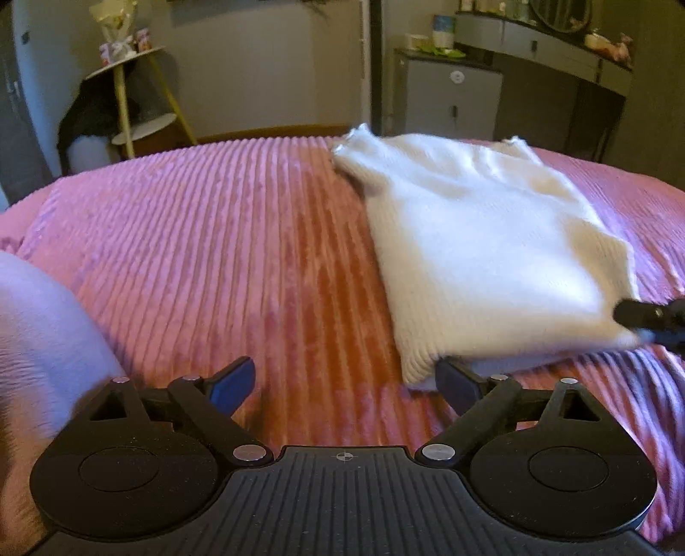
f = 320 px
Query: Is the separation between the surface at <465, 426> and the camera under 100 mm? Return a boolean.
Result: true
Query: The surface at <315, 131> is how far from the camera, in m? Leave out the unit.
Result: 1.61
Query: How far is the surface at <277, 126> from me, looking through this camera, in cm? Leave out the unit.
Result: 159
